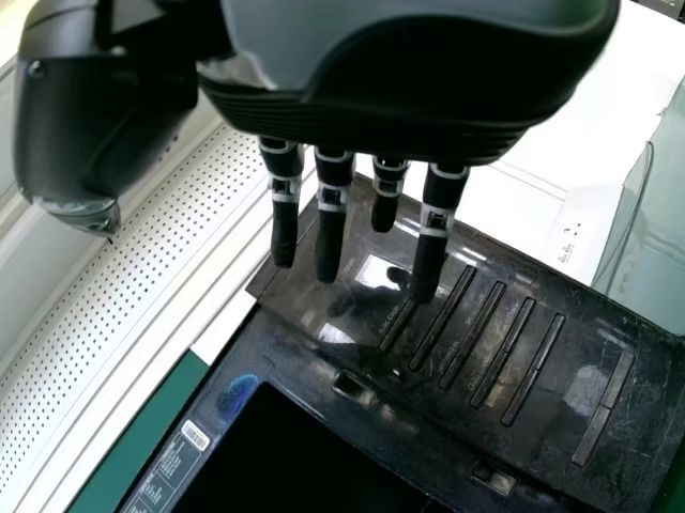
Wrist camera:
**Question:** please estimate depth for the slotted panel near x=471, y=343
A rough figure will do.
**Answer:** 186 millimetres

**Question:** Distance from camera to the spot at pixel x=75, y=329 minus distance to the spot at pixel x=215, y=442: what is it? A rough figure will do.
**Answer:** 542 millimetres

**Question:** Camera distance of the spot at pixel x=649, y=77? A rough figure will do.
**Answer:** 732 millimetres

**Question:** Measure the slotted panel near x=471, y=343 to the spot at pixel x=95, y=454, straight line. A rough figure will do.
**Answer:** 817 millimetres

**Question:** Which is the more faraway one, the spot at pixel x=453, y=393 or the spot at pixel x=95, y=454?
**Answer:** the spot at pixel x=95, y=454

**Question:** Work out how much farther the spot at pixel x=120, y=361 lies from the camera than the spot at pixel x=354, y=384 does. A rough figure will do.
**Answer:** 482 millimetres

